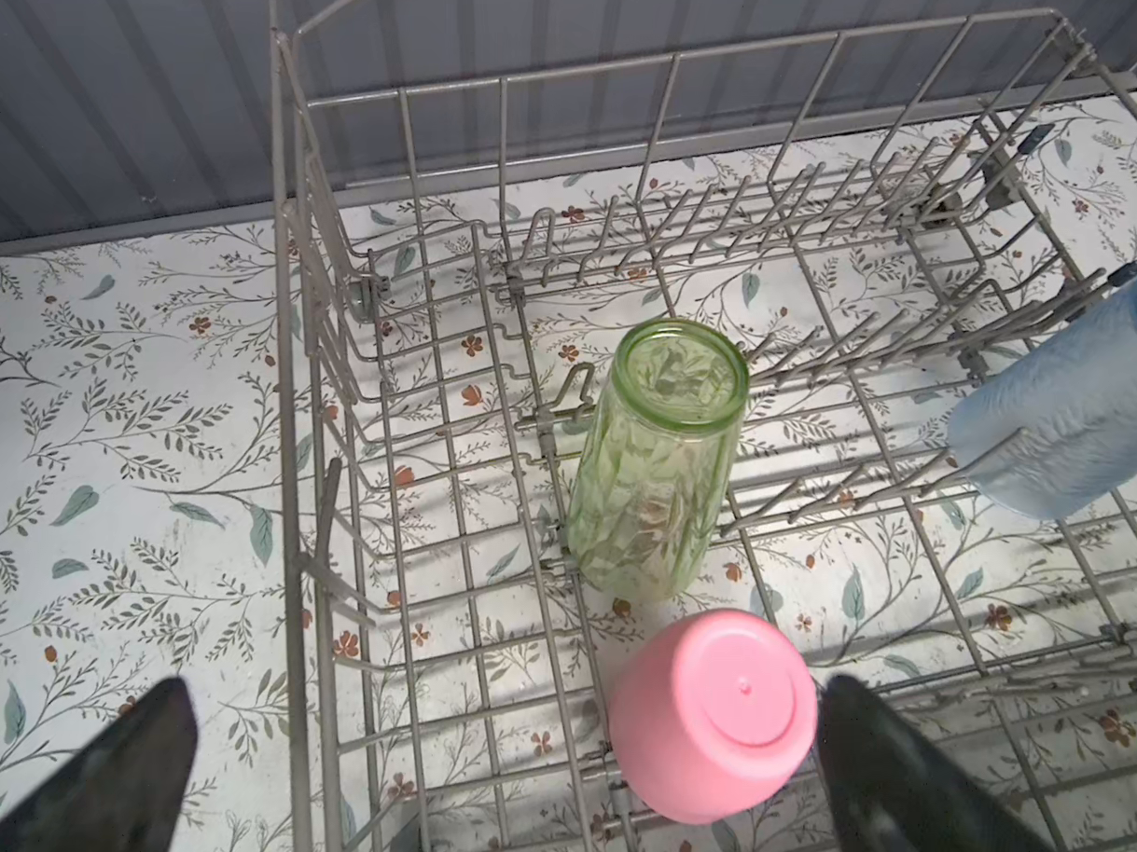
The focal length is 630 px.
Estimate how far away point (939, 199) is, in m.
0.49
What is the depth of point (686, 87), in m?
0.56
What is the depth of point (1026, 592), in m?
0.41
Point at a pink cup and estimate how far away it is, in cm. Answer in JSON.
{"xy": [712, 701], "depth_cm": 24.9}
